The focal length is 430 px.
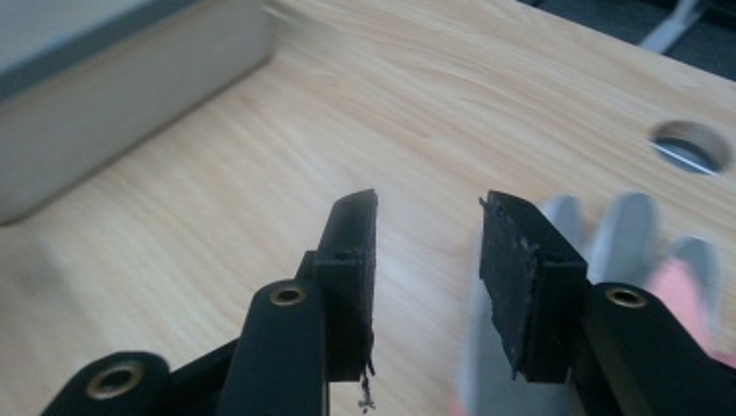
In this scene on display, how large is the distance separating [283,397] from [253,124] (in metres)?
0.294

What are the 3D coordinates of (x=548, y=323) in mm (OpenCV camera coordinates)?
(32, 20, 75)

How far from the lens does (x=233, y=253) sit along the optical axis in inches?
10.18

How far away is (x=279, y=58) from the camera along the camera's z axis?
37.0 cm

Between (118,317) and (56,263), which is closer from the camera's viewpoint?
(118,317)

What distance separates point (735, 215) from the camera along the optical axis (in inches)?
9.58

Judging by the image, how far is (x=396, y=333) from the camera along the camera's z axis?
0.726 ft

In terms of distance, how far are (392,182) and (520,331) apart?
0.206 meters

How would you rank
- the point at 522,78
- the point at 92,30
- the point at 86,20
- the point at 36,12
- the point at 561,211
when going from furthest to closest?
1. the point at 86,20
2. the point at 36,12
3. the point at 522,78
4. the point at 92,30
5. the point at 561,211

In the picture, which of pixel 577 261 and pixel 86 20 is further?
pixel 86 20

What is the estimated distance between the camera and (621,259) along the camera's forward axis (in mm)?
203

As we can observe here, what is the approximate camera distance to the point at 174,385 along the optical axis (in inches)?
2.45

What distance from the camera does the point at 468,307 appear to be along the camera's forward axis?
226 mm

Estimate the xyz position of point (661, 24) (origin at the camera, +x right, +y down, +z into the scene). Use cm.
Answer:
(93.9, -58.6, 133.1)

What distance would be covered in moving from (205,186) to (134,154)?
68 mm

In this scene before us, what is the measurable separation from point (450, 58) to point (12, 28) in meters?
0.367

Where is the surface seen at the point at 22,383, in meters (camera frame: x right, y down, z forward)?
(-0.173, 0.088, 0.224)

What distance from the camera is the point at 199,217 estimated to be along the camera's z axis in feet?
0.905

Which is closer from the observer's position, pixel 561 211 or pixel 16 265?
pixel 561 211

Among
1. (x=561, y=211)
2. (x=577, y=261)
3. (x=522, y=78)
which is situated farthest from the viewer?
(x=522, y=78)

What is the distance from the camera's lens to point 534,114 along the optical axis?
307 mm

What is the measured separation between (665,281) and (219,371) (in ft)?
0.563
